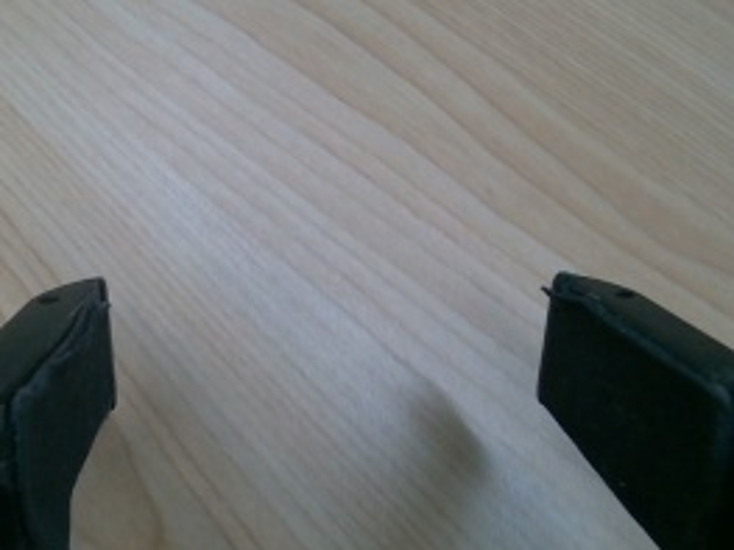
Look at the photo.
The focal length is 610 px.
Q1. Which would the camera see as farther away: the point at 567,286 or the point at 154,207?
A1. point at 154,207

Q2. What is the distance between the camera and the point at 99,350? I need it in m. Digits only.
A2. 0.080

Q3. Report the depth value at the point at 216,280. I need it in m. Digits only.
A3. 0.120

